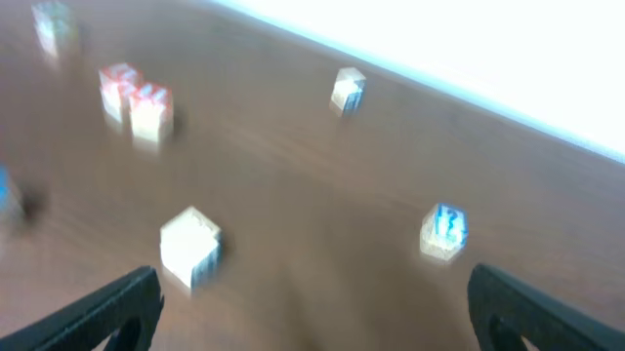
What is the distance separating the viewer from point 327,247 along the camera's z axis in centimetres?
28.9

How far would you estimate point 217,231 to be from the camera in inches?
10.71

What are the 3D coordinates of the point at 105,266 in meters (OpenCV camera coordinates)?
(-0.150, 0.068, 0.231)

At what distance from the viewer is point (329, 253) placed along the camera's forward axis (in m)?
0.285

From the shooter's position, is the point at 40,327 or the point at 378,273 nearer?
the point at 40,327

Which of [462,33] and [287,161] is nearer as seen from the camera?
[287,161]

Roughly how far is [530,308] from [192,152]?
0.315 metres

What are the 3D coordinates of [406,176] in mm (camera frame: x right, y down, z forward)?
(119, 4, 387)

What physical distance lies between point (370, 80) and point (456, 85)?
17.9 centimetres

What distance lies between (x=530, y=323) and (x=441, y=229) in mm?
244

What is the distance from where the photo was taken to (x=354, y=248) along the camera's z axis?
29.6 cm

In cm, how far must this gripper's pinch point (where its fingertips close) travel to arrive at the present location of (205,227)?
19.0

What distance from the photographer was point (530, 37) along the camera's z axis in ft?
1.693

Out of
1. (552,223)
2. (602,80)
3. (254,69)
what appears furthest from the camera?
(602,80)

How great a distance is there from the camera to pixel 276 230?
28.9 cm

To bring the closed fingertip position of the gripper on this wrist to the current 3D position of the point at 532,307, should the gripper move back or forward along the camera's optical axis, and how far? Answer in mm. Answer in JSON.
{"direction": "back", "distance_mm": 27}

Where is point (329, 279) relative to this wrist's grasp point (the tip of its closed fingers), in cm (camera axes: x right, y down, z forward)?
(1.7, 5.4, 17.2)

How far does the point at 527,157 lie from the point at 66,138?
60.8 centimetres

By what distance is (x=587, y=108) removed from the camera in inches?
21.61

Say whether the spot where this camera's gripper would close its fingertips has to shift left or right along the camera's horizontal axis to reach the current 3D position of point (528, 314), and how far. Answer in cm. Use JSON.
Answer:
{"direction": "right", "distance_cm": 4.8}

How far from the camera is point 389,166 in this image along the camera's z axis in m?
0.393

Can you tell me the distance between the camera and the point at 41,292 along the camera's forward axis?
0.690 feet

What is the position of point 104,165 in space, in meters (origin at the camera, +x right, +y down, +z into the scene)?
(-0.190, -0.008, 0.292)

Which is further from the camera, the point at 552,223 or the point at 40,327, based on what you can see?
the point at 552,223

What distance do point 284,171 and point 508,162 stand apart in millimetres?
347

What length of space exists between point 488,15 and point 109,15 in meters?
0.604

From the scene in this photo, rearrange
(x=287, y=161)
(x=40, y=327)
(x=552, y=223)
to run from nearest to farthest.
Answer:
1. (x=40, y=327)
2. (x=287, y=161)
3. (x=552, y=223)
